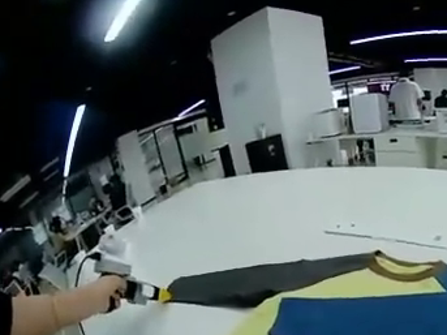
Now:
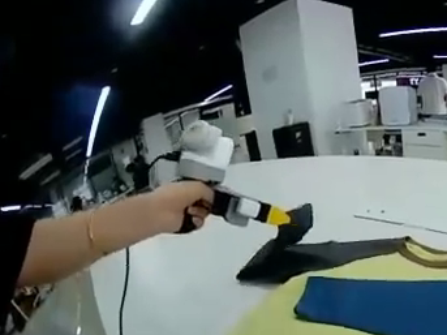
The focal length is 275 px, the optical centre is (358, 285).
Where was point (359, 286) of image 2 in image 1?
[330, 305]
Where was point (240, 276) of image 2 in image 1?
[214, 302]
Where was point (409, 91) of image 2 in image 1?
[380, 98]
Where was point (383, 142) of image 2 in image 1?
[357, 149]
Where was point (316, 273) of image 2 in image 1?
[288, 294]
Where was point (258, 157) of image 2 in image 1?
[233, 171]
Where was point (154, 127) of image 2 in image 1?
[129, 144]
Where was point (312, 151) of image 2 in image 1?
[285, 164]
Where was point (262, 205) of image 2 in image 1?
moved
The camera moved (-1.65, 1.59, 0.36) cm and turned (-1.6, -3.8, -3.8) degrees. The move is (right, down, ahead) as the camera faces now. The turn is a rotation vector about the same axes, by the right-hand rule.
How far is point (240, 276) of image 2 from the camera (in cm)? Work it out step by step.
Same point in image 1: (214, 302)
Lens distortion: too large to triangulate
Estimated depth ≈ 46.4 cm
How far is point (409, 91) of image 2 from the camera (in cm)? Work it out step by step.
Same point in image 1: (380, 98)
Lens distortion: too large to triangulate
Estimated depth ≈ 203.0 cm
